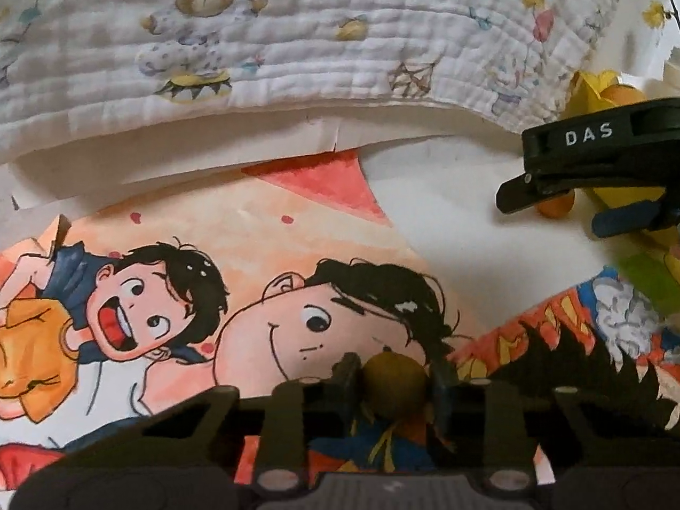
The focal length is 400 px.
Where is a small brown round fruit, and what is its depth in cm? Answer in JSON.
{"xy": [394, 378], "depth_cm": 14.3}
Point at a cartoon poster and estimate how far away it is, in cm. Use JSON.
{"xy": [178, 294], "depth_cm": 18.4}
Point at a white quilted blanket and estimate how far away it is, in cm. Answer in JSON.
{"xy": [284, 6], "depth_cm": 15.4}
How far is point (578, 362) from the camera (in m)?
0.194
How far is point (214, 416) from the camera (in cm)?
8.1
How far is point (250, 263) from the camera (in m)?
0.210
